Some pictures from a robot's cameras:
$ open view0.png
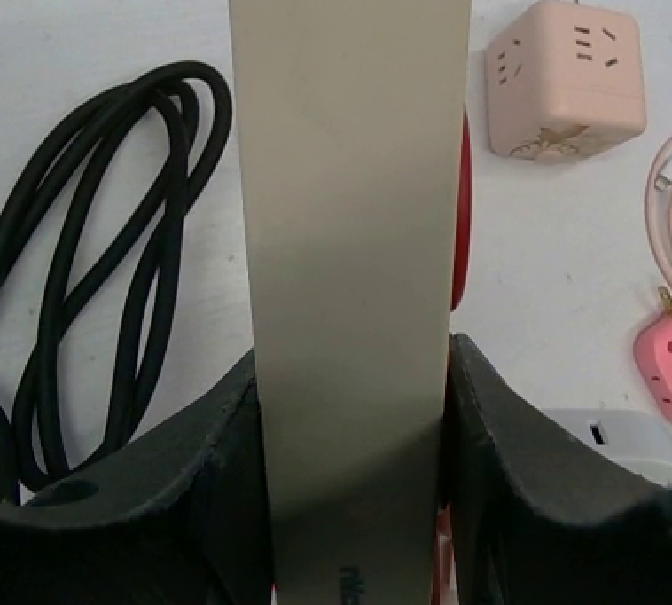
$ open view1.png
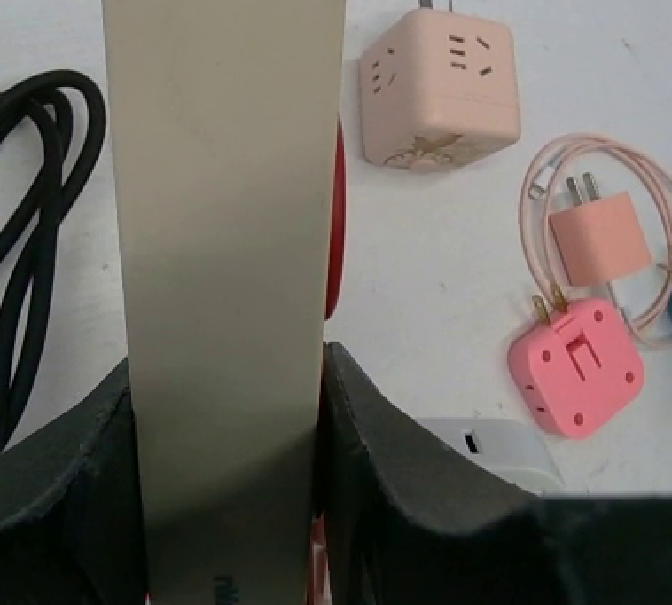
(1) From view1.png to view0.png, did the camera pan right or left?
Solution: left
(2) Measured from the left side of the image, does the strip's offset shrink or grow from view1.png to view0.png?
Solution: grow
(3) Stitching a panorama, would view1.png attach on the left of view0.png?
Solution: no
